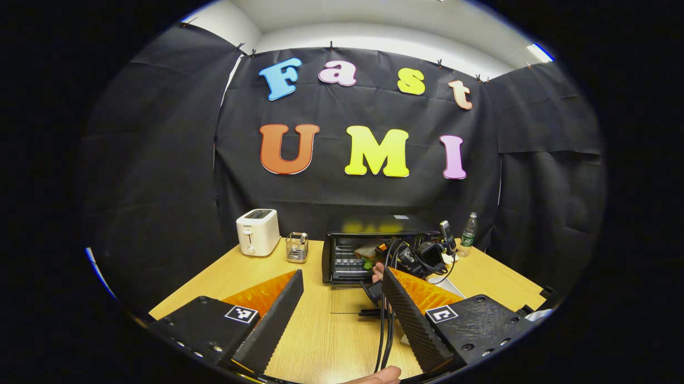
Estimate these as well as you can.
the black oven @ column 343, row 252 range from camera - 57.4 cm
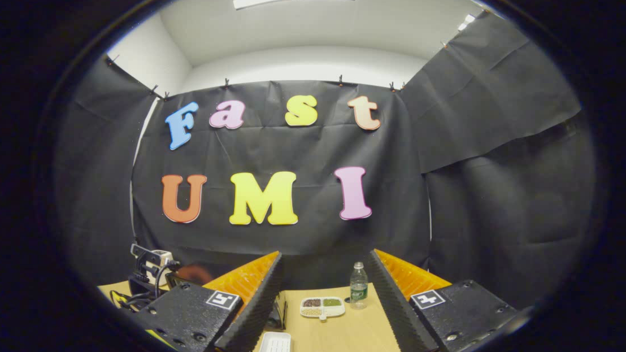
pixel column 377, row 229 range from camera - 88.4 cm
